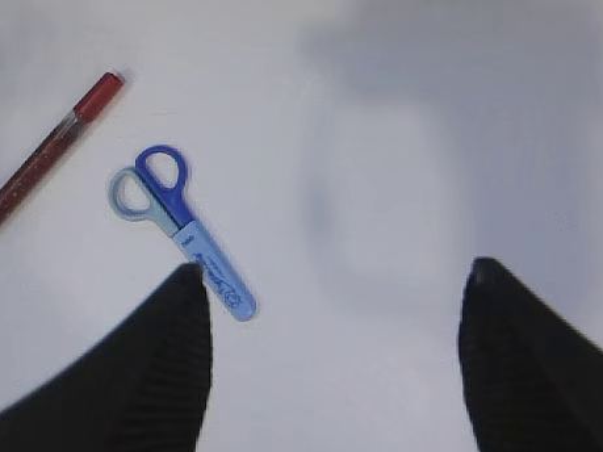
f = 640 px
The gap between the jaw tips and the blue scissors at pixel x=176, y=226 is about 29.5 centimeters.
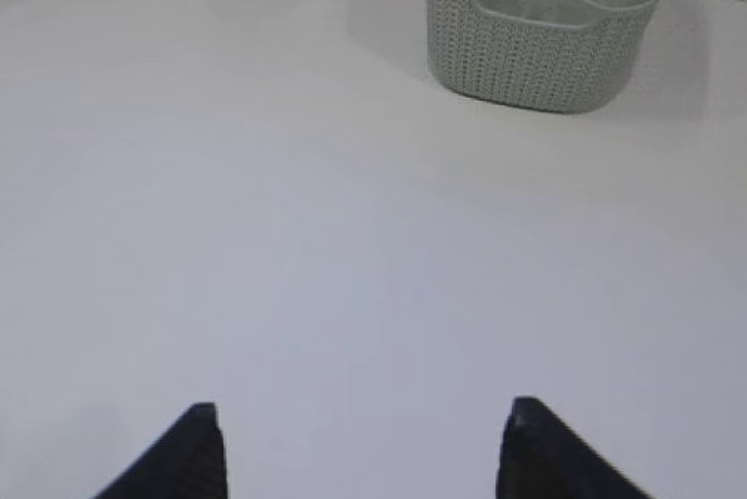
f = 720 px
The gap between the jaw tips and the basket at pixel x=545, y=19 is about 39.5 centimeters.
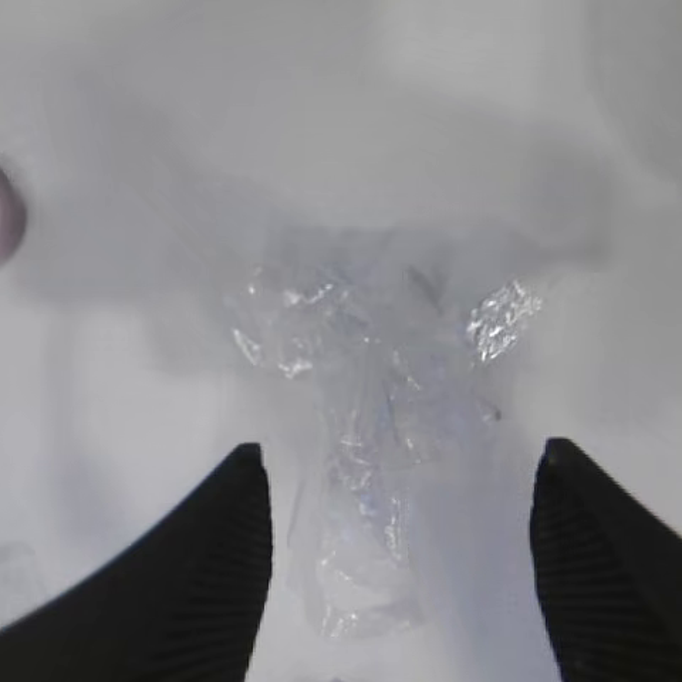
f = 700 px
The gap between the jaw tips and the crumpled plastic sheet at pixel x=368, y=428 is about 7.1 centimeters.
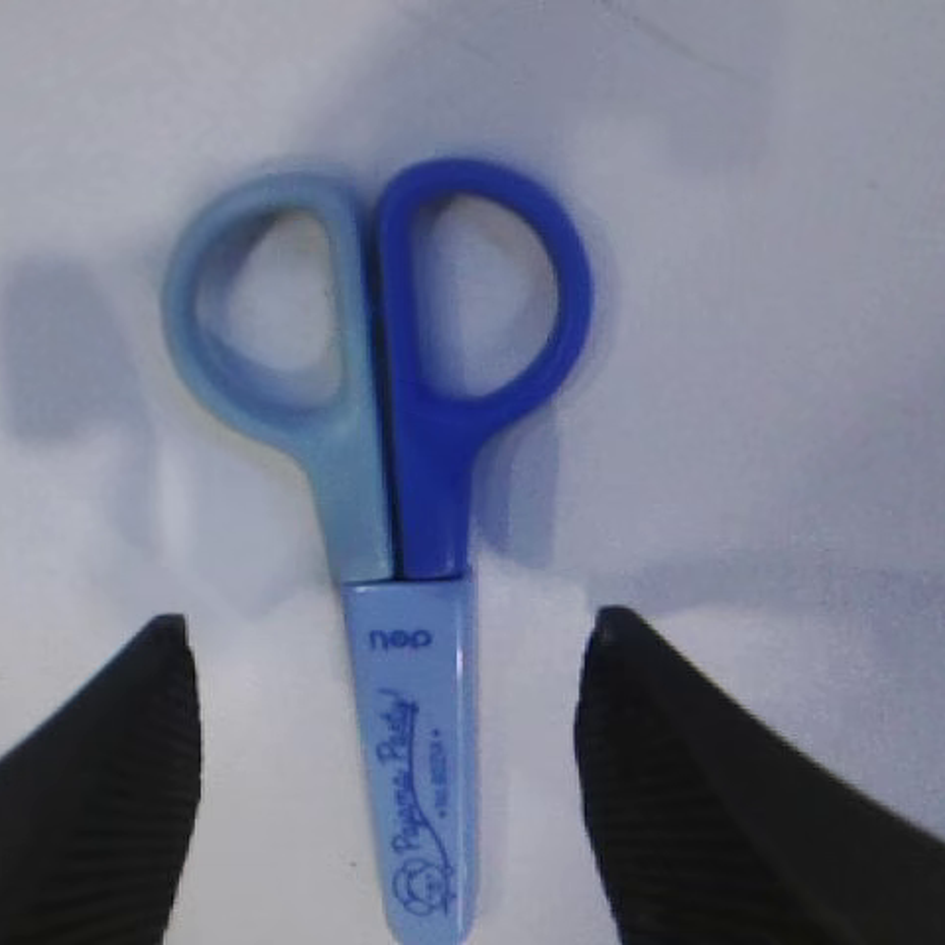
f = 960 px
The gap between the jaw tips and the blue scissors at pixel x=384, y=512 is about 1.7 centimeters.
